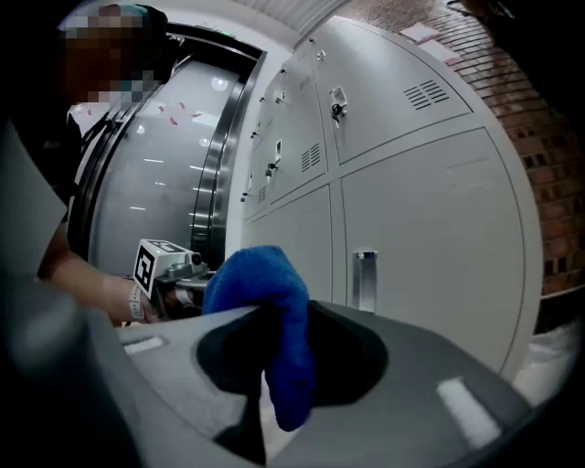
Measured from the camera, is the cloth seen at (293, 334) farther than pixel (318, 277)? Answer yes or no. No
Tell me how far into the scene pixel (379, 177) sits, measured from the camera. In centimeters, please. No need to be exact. 20 cm, roughly.
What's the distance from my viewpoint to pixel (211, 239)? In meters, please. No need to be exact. The depth is 0.65 m.
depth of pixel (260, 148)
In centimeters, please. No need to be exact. It's about 69 cm away.
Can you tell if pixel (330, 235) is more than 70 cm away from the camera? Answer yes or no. No
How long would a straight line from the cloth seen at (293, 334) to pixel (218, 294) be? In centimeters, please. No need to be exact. Looks like 6 cm.
